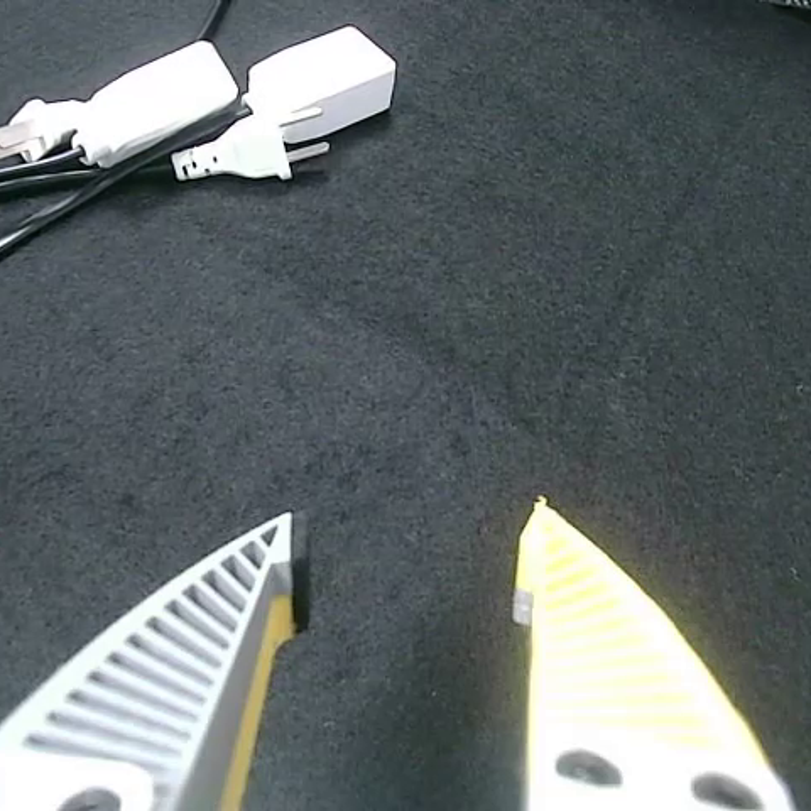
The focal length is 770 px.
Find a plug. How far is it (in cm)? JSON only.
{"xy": [249, 151], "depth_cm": 25.4}
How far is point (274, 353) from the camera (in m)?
0.223
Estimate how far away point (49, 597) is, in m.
0.179
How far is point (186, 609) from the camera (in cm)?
10.5
